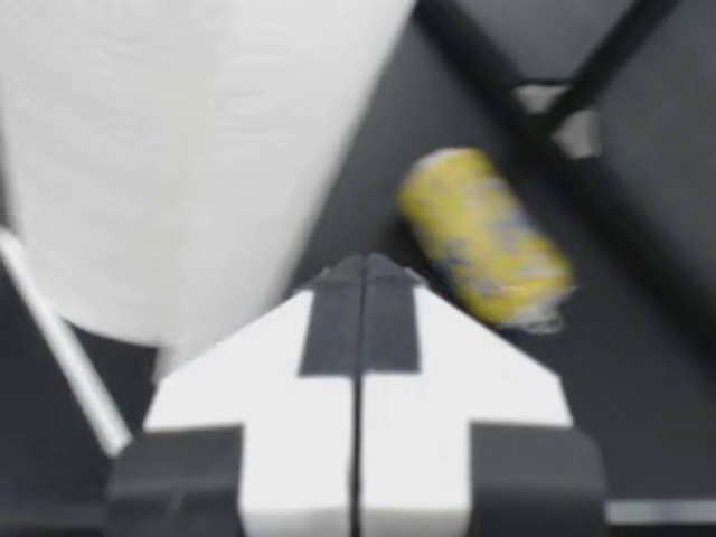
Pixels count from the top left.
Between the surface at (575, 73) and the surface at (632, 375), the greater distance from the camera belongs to the surface at (575, 73).
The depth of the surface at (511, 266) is 45.8 cm.
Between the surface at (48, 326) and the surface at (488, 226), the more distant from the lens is the surface at (488, 226).
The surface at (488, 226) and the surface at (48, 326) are 27.4 cm apart.
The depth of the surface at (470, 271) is 46.8 cm.
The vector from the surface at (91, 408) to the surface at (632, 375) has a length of 37.4 cm.
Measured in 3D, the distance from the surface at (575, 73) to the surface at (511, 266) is 28.0 cm.
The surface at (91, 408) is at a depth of 38.2 cm.
